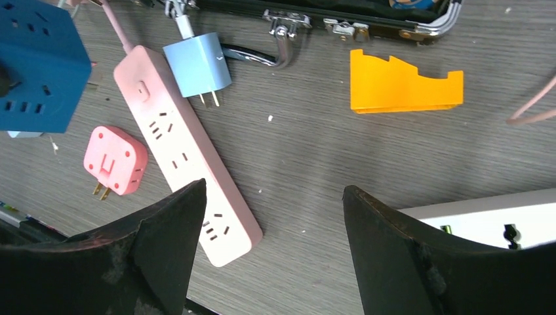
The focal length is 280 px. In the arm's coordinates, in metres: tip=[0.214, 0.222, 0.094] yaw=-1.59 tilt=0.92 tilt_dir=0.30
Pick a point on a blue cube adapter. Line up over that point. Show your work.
Blue cube adapter: at (45, 62)
Going straight down, the gripper lands at: (314, 177)
Error right in the image ~ -0.109 m
Error up in the image ~ 0.066 m
Image right, in the arm's axes = (cos(yaw), sin(yaw)) = (cos(-1.59), sin(-1.59)) = (-0.019, -1.000)
Image up, in the arm's axes = (-sin(yaw), cos(yaw)) = (1.000, -0.019)
Move = error right * image right + error up * image up = -0.109 * (-0.019, -1.000) + 0.066 * (1.000, -0.019) = (0.068, 0.108) m
Target = tip + move = (0.214, 0.222) + (0.068, 0.108) = (0.282, 0.330) m
Length of the move = sqrt(0.068**2 + 0.108**2) = 0.128 m
Lined up before the move (within 0.02 m)? 0.128 >= 0.02, so no
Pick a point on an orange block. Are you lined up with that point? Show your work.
Orange block: at (391, 90)
Going straight down, the gripper lands at: (314, 177)
Error right in the image ~ 0.056 m
Error up in the image ~ 0.059 m
Image right, in the arm's axes = (cos(yaw), sin(yaw)) = (cos(-1.59), sin(-1.59)) = (-0.019, -1.000)
Image up, in the arm's axes = (-sin(yaw), cos(yaw)) = (1.000, -0.019)
Move = error right * image right + error up * image up = 0.056 * (-0.019, -1.000) + 0.059 * (1.000, -0.019) = (0.058, -0.057) m
Target = tip + move = (0.214, 0.222) + (0.058, -0.057) = (0.272, 0.165) m
Length of the move = sqrt(0.058**2 + (-0.057)**2) = 0.081 m
Lined up (within 0.02 m)? 0.081 >= 0.02, so no
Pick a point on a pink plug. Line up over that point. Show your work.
Pink plug: at (117, 155)
Going straight down, the gripper lands at: (314, 177)
Error right in the image ~ -0.195 m
Error up in the image ~ 0.015 m
Image right, in the arm's axes = (cos(yaw), sin(yaw)) = (cos(-1.59), sin(-1.59)) = (-0.019, -1.000)
Image up, in the arm's axes = (-sin(yaw), cos(yaw)) = (1.000, -0.019)
Move = error right * image right + error up * image up = -0.195 * (-0.019, -1.000) + 0.015 * (1.000, -0.019) = (0.019, 0.195) m
Target = tip + move = (0.214, 0.222) + (0.019, 0.195) = (0.233, 0.417) m
Length of the move = sqrt(0.019**2 + 0.195**2) = 0.196 m
Lined up before the move (within 0.02 m)? 0.196 >= 0.02, so no
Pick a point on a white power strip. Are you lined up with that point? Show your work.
White power strip: at (176, 138)
Going straight down, the gripper lands at: (314, 177)
Error right in the image ~ -0.112 m
Error up in the image ~ 0.031 m
Image right, in the arm's axes = (cos(yaw), sin(yaw)) = (cos(-1.59), sin(-1.59)) = (-0.019, -1.000)
Image up, in the arm's axes = (-sin(yaw), cos(yaw)) = (1.000, -0.019)
Move = error right * image right + error up * image up = -0.112 * (-0.019, -1.000) + 0.031 * (1.000, -0.019) = (0.033, 0.111) m
Target = tip + move = (0.214, 0.222) + (0.033, 0.111) = (0.247, 0.333) m
Length of the move = sqrt(0.033**2 + 0.111**2) = 0.116 m
Lined up (within 0.02 m)? 0.116 >= 0.02, so no
